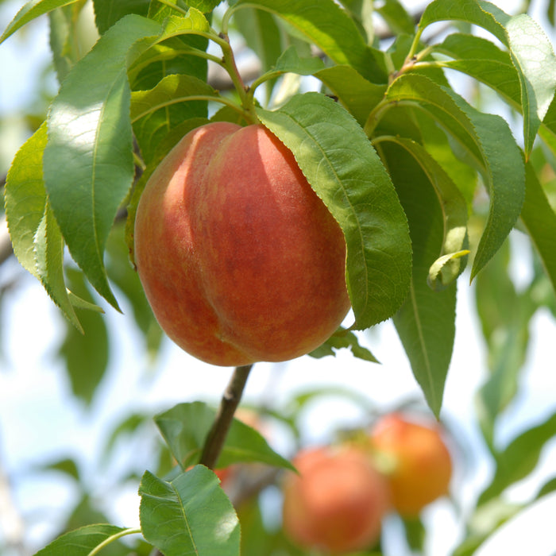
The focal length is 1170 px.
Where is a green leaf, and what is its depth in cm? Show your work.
Pixel: (94, 146)
Edges: (96, 289), (120, 20)
Span in pixels = √((120 − 96)² + (289 − 20)²) = 270 px
Real span ≈ 7.7 cm
Depth = focal length × real span ÷ span in pixels = 1170 × 7.7 ÷ 270 = 33.4 cm
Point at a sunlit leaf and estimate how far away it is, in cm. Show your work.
Pixel: (422, 301)
Edges: (406, 151), (437, 415)
Span in pixels = √((437 − 406)² + (415 − 151)²) = 266 px
Real span ≈ 9.8 cm
Depth = focal length × real span ÷ span in pixels = 1170 × 9.8 ÷ 266 = 43.1 cm
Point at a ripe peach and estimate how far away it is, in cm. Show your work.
Pixel: (239, 249)
Edges: (191, 132), (284, 358)
Span in pixels = √((284 − 191)² + (358 − 132)²) = 244 px
Real span ≈ 7.6 cm
Depth = focal length × real span ÷ span in pixels = 1170 × 7.6 ÷ 244 = 36.4 cm
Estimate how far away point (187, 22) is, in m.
0.365
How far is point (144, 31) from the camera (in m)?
0.360
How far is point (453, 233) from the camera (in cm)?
38.6
